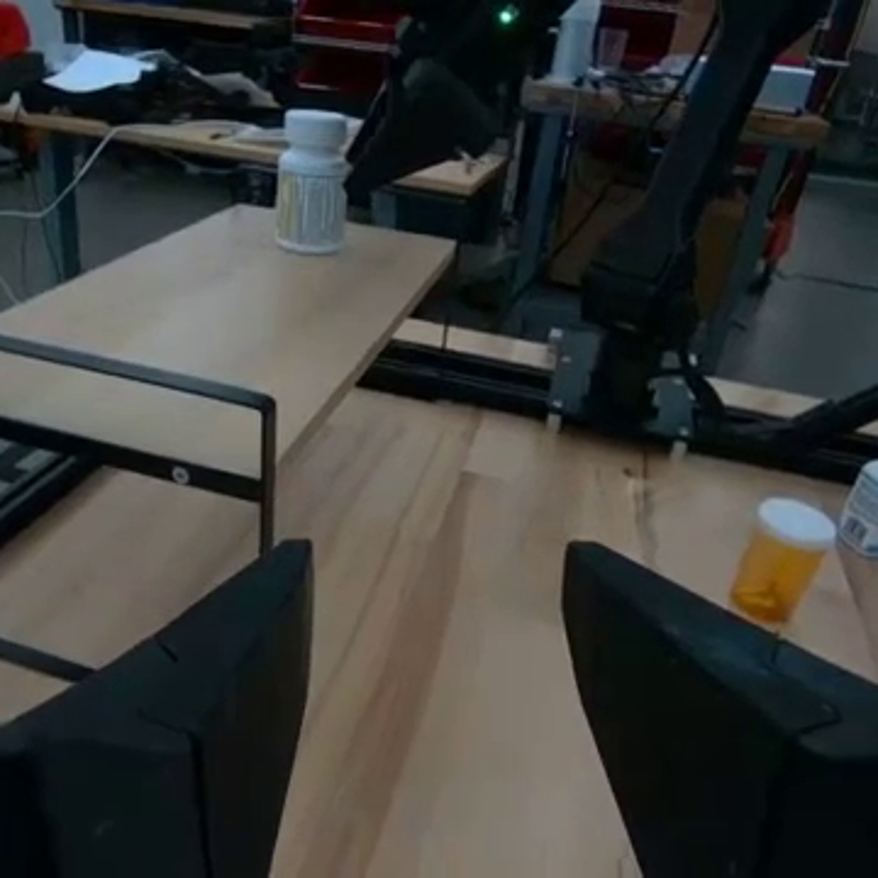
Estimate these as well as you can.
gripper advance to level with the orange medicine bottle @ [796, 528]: 32.8 cm
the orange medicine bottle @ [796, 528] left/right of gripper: right
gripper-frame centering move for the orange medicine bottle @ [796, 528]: right: 23.6 cm; down: 15.1 cm
